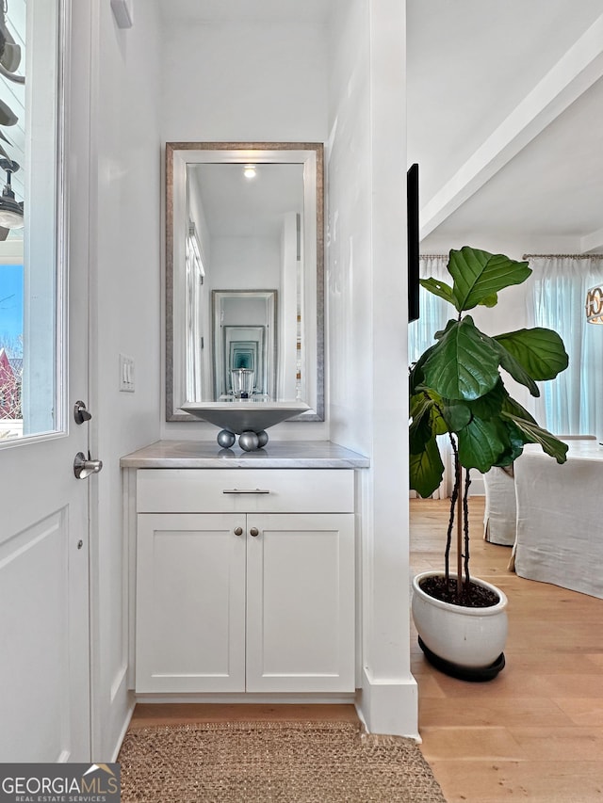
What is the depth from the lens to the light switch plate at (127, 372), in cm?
152.6
